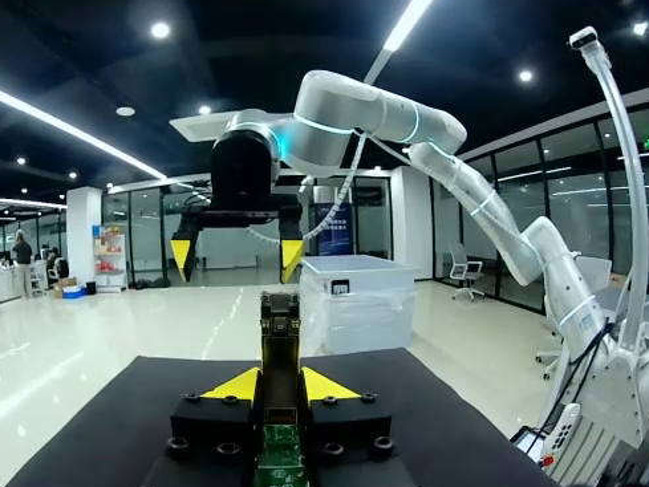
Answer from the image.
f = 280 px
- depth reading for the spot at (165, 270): 4.91 m
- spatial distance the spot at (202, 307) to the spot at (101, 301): 2.19 m
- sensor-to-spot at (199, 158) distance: 4.62 m
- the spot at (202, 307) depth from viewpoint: 3.87 m
